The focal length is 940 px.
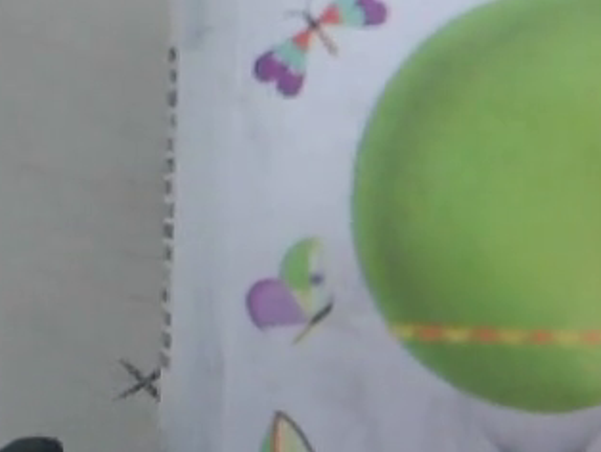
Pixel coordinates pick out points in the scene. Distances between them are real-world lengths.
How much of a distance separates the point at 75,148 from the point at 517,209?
90 mm

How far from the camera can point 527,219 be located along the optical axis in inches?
3.76

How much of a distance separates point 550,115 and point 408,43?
1.6 cm

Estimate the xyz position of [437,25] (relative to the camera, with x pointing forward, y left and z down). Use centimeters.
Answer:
(9.5, -1.4, -2.0)

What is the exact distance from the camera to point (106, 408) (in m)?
0.164

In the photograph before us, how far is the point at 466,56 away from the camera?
9.5 centimetres

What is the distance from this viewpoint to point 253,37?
0.099 meters

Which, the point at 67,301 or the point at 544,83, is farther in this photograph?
the point at 67,301

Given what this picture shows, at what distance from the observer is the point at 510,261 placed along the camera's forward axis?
0.096m

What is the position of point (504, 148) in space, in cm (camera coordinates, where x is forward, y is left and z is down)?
(9.5, -2.1, -0.8)

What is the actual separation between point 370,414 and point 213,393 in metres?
0.018

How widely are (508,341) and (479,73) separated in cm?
2.8

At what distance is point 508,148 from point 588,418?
0.099 ft

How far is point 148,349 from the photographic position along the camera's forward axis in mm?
163

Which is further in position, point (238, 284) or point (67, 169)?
point (67, 169)

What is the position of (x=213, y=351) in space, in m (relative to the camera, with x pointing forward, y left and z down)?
(0.103, 0.009, 0.014)

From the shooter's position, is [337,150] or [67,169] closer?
[337,150]

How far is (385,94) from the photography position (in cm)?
9.5

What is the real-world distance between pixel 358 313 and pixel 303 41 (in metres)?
0.028

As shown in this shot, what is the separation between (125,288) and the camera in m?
0.163

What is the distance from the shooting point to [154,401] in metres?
0.164
